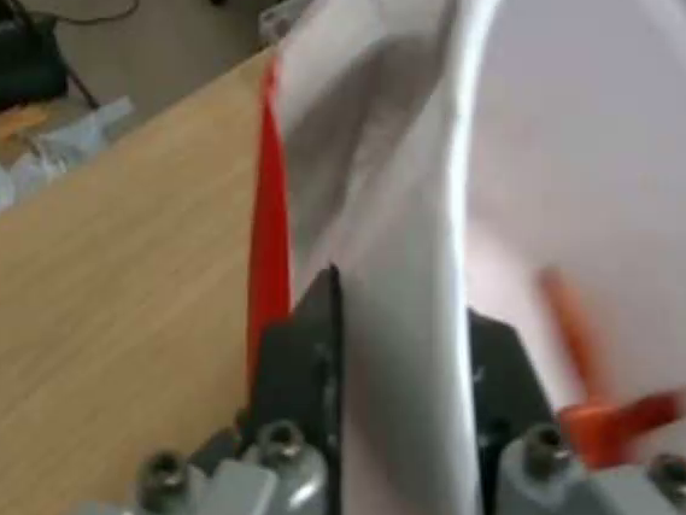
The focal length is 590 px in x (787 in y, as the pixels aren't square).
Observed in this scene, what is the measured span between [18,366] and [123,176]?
0.556ft

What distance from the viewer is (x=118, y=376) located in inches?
17.43

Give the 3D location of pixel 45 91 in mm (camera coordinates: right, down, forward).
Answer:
(-821, -343, 1621)

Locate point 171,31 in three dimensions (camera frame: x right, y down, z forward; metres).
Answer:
(-0.556, -0.547, 1.937)

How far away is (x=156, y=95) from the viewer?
176.3 cm

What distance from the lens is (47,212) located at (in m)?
0.524

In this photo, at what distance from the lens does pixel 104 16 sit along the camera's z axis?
6.382ft

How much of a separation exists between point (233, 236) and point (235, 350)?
0.305ft

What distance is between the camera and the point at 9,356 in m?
0.445

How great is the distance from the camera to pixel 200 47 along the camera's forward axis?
6.249 ft

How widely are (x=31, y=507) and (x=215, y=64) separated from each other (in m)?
1.599

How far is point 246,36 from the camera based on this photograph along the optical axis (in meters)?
1.950

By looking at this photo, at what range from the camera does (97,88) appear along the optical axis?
5.780 feet

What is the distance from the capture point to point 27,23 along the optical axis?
1.631 metres

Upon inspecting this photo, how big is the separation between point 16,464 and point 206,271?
0.182 metres

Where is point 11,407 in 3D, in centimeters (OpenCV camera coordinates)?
(-24.7, 8.3, 42.3)

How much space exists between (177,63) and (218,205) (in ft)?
4.704
